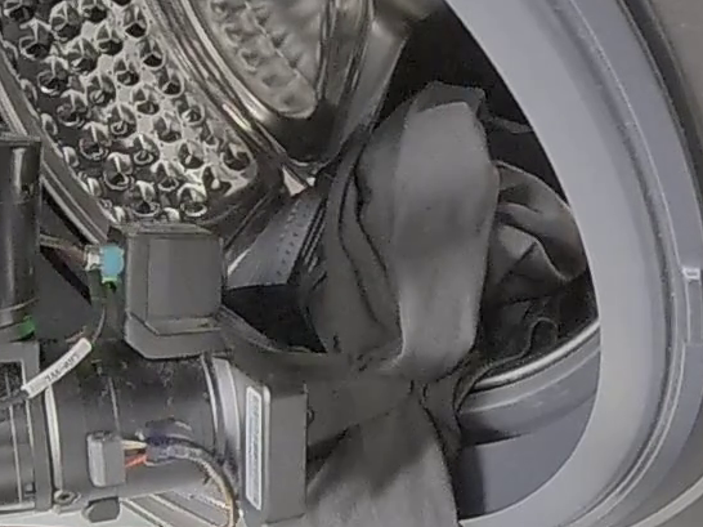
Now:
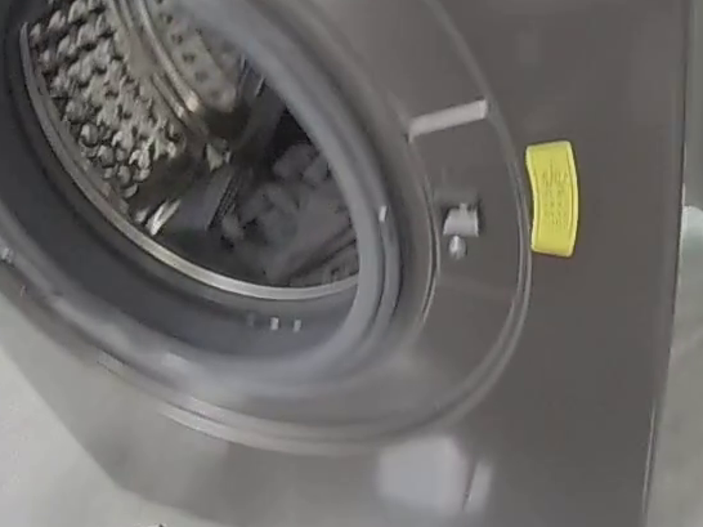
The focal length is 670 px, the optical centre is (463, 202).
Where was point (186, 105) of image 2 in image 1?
[248, 113]
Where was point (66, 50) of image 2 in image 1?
[78, 52]
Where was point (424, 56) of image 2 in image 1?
out of view
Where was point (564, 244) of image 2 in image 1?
out of view
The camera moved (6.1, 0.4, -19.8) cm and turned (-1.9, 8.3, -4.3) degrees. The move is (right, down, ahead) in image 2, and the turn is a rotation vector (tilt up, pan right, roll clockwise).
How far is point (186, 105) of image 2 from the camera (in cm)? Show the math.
Match in image 1: (248, 113)
Lens distortion: too large to triangulate
Depth by eye ≈ 70.0 cm
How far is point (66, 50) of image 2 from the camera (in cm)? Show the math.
Match in image 1: (78, 52)
Lens distortion: too large to triangulate
Depth by eye ≈ 57.8 cm
